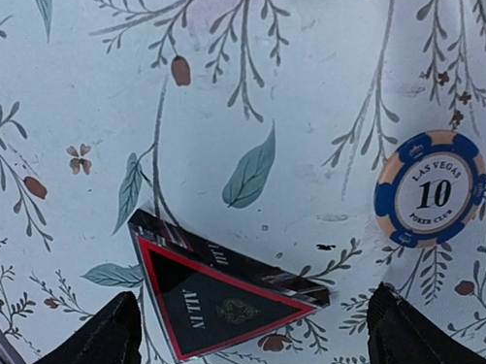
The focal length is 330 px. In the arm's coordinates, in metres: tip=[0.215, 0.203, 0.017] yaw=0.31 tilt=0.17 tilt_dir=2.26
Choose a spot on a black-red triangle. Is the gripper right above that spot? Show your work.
Black-red triangle: pixel (178, 278)
Going straight down, the gripper lands at: (254, 304)
Gap right in the picture: about -0.023 m
Gap up in the picture: about 0.010 m
Picture right, in the arm's axes = (cos(yaw), sin(yaw)) = (cos(0.31), sin(0.31)) = (0.952, 0.305)
Picture up, in the arm's axes = (-sin(yaw), cos(yaw)) = (-0.305, 0.952)
Move = gap right * picture right + gap up * picture up = -0.023 * (0.952, 0.305) + 0.010 * (-0.305, 0.952) = (-0.025, 0.003) m
New position = tip + move = (0.215, 0.203) + (-0.025, 0.003) = (0.190, 0.206) m
Distance to move = sqrt((-0.025)^2 + 0.003^2) = 0.025 m
Lined up (within 0.02 m)? 0.025 >= 0.02, so no
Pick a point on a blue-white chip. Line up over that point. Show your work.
Blue-white chip: pixel (430, 186)
Going straight down, the gripper lands at: (254, 304)
Gap right in the picture: about 0.055 m
Gap up in the picture: about 0.036 m
Picture right, in the arm's axes = (cos(yaw), sin(yaw)) = (cos(0.31), sin(0.31)) = (0.952, 0.305)
Picture up, in the arm's axes = (-sin(yaw), cos(yaw)) = (-0.305, 0.952)
Move = gap right * picture right + gap up * picture up = 0.055 * (0.952, 0.305) + 0.036 * (-0.305, 0.952) = (0.041, 0.051) m
New position = tip + move = (0.215, 0.203) + (0.041, 0.051) = (0.256, 0.254) m
Distance to move = sqrt(0.041^2 + 0.051^2) = 0.065 m
Lined up to begin with (within 0.02 m)? 0.065 >= 0.02, so no
